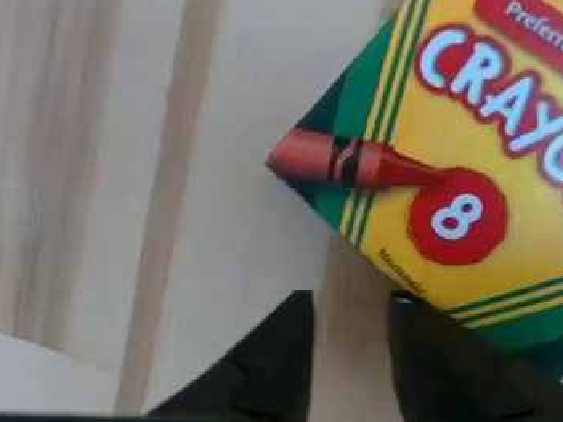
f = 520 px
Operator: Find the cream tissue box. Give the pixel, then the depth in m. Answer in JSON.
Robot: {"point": null, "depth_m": null}
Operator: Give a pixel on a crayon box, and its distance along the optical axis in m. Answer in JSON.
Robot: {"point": [558, 140], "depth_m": 0.08}
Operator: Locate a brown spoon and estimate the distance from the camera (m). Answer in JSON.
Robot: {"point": null, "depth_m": null}
